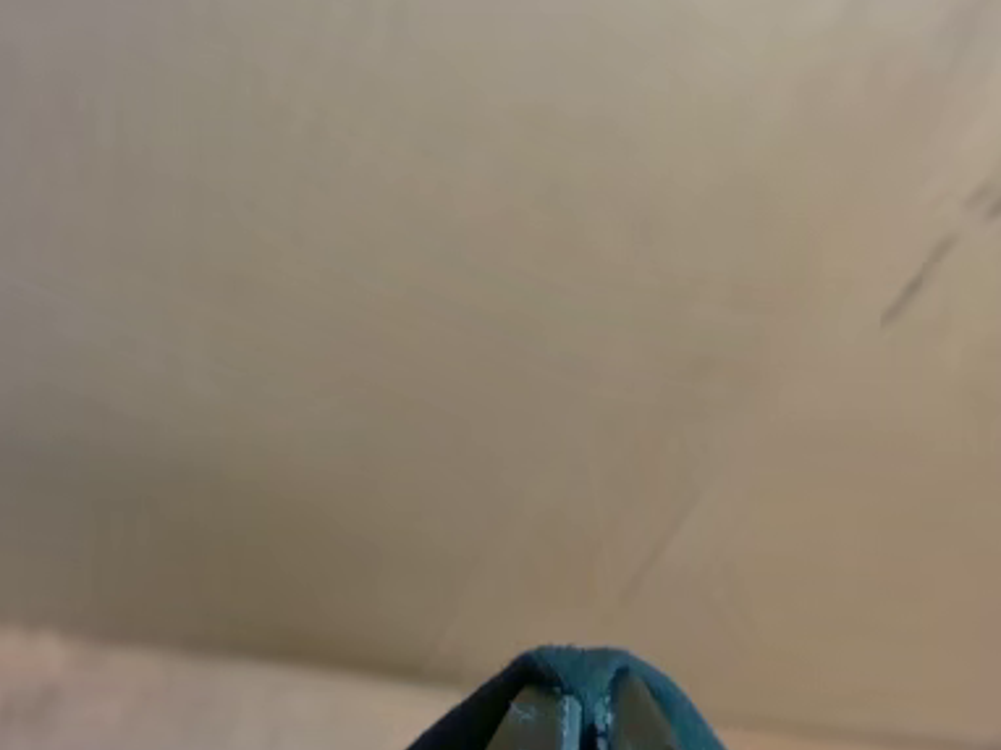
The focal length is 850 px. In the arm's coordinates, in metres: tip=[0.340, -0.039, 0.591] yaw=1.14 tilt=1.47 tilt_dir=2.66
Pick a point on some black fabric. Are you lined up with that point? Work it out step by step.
Black fabric: at (583, 677)
Where the gripper would land if lowered vertically: below the picture
Gap right in the picture ≈ -0.005 m
Gap up in the picture ≈ -0.006 m, after correcting for the viewing angle (in raw pixels, the point is above the landing spot)
Picture right, in the arm's axes = (cos(yaw), sin(yaw)) = (cos(1.14), sin(1.14)) = (0.418, 0.909)
Picture up, in the arm's axes = (-sin(yaw), cos(yaw)) = (-0.909, 0.418)
Move = gap right * picture right + gap up * picture up = -0.005 * (0.418, 0.909) + (-0.006) * (-0.909, 0.418) = (0.003, -0.007) m
New position = tip + move = (0.340, -0.039) + (0.003, -0.007) = (0.343, -0.046) m
Length of the move = sqrt(0.003^2 + (-0.007)^2) = 0.008 m
Lined up (within 0.02 m)? 0.008 < 0.02, so yes
